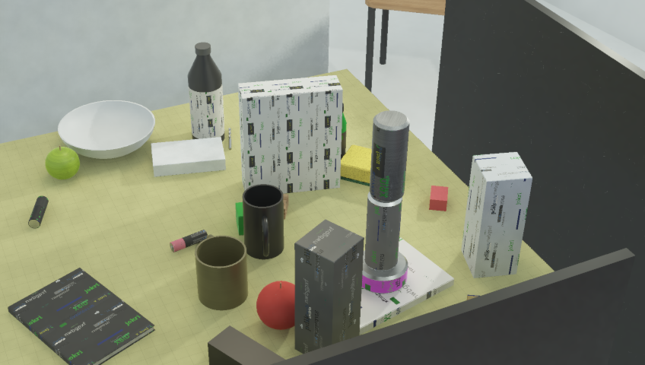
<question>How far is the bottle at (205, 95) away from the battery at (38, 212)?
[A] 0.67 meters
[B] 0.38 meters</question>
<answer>[B]</answer>
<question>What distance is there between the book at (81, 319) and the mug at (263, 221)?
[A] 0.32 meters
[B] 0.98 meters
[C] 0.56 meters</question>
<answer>[A]</answer>
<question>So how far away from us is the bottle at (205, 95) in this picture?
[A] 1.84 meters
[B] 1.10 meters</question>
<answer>[A]</answer>
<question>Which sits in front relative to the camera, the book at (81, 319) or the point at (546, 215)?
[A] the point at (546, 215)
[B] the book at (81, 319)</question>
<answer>[B]</answer>
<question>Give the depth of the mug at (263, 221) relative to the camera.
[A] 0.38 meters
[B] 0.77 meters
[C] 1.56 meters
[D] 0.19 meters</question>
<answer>[C]</answer>
